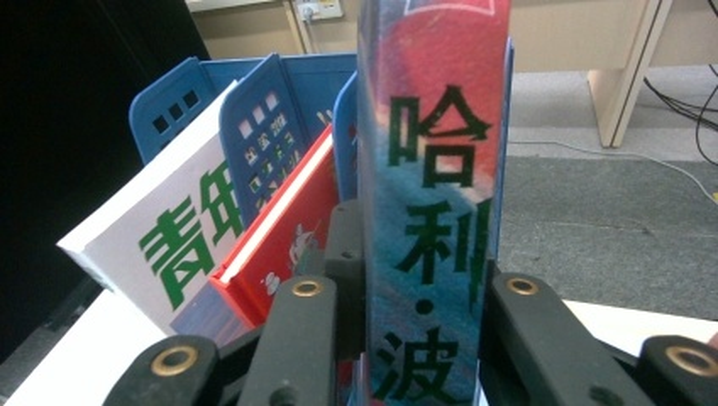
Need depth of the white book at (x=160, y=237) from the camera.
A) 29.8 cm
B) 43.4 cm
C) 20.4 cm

C) 20.4 cm

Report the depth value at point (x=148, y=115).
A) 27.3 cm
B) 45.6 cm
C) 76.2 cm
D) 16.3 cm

A) 27.3 cm

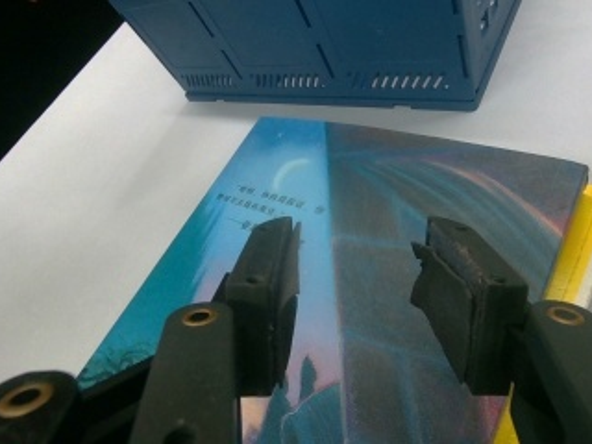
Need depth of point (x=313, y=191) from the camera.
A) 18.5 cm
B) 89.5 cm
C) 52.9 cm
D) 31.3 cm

A) 18.5 cm

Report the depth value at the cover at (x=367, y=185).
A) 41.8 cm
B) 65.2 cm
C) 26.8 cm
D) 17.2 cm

D) 17.2 cm

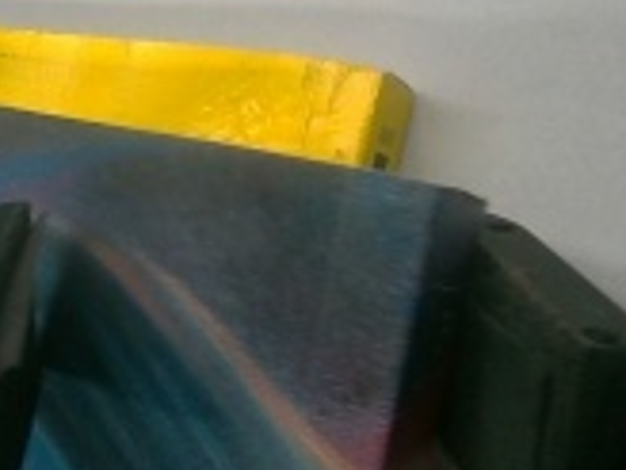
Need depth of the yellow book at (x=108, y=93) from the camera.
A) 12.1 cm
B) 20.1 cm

A) 12.1 cm

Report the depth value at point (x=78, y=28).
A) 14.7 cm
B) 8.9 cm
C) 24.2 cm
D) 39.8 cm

A) 14.7 cm

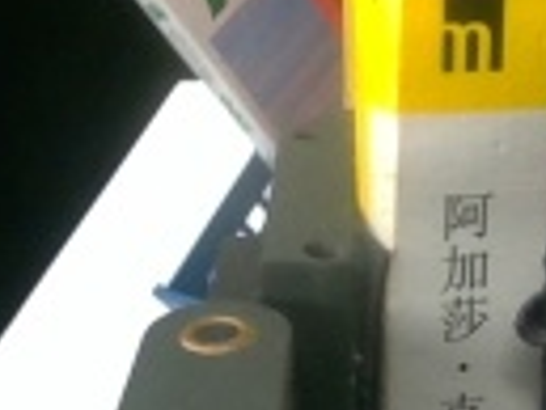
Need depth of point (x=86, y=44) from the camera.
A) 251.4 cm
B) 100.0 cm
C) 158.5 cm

C) 158.5 cm

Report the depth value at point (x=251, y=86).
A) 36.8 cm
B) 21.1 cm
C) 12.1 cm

A) 36.8 cm

